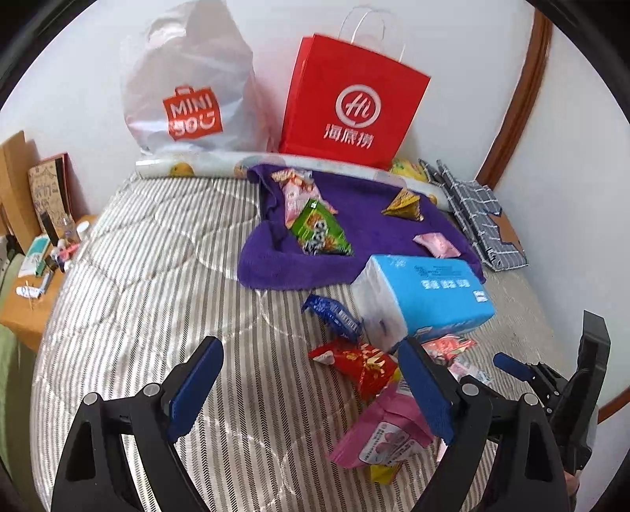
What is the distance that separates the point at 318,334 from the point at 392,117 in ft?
1.336

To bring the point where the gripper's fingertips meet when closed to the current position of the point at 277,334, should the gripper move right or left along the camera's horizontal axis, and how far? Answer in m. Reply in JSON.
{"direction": "left", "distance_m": 0.030}

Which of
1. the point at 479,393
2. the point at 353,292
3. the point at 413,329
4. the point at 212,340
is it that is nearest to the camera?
the point at 479,393

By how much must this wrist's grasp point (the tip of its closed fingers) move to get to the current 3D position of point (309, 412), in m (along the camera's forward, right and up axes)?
(0.037, -0.001, -0.074)

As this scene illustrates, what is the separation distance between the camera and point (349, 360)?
17.8cm

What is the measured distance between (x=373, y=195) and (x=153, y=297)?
0.377 meters

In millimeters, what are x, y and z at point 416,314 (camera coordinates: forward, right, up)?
(187, 88, -34)

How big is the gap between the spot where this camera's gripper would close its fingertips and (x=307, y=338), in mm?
87

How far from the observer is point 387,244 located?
334 mm

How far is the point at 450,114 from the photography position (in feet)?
1.570

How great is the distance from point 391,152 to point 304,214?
31.3cm

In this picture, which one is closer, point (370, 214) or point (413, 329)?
point (413, 329)

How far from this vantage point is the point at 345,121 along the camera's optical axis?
37.2 cm

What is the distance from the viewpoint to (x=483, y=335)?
0.270 m

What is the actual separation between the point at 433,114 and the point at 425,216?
0.336m

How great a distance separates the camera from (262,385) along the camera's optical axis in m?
0.175

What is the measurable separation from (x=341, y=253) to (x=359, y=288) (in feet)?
0.158

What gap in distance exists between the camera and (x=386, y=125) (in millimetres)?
381

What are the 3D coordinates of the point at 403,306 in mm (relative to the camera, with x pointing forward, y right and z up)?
(189, 76, -27)

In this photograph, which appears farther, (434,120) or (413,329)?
(434,120)

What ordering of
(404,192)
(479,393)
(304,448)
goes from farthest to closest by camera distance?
(404,192), (304,448), (479,393)

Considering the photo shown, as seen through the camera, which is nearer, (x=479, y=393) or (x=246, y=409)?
(x=479, y=393)

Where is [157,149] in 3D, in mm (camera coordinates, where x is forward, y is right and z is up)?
(303, -254, 208)

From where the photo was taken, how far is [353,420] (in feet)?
0.560

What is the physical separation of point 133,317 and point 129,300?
0.021 m

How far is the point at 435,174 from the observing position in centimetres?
51.2

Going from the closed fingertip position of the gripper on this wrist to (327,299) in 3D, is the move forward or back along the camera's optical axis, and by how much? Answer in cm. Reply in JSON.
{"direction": "forward", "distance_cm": 8.5}
